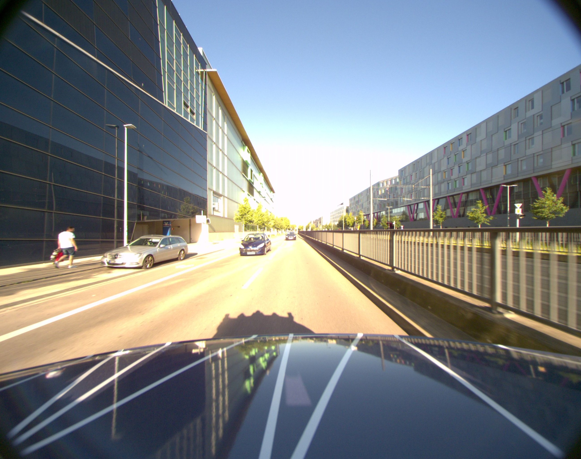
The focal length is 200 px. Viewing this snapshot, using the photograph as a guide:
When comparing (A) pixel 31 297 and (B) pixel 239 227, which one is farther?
(B) pixel 239 227

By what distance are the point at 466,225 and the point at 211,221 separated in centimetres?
6378

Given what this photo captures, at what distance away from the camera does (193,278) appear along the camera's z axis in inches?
301

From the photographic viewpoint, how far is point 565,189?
35983 mm

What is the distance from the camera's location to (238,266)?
32.7 feet

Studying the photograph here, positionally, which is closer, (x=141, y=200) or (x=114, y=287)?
(x=114, y=287)

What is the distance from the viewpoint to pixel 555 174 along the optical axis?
3738 centimetres

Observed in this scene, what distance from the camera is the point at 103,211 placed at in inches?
492

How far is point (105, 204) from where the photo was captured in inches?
496

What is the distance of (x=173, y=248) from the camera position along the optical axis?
11138 millimetres

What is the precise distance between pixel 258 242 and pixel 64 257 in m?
8.94

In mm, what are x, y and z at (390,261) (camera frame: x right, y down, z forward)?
(2415, 719, 4968)

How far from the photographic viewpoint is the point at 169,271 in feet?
30.6

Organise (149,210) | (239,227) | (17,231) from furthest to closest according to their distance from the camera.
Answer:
(239,227)
(149,210)
(17,231)

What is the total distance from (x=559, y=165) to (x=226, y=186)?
57574 millimetres

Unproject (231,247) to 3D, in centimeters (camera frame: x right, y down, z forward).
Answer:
(-621, 168, 2117)

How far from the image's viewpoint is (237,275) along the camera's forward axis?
26.4ft

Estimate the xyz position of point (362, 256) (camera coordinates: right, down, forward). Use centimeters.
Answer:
(244, 87, 702)

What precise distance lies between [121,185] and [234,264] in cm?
1025

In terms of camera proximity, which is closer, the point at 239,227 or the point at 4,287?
the point at 4,287

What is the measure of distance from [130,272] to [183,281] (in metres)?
3.71

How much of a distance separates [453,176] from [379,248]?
233 feet

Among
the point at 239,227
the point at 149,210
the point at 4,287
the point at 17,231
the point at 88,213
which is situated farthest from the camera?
the point at 239,227
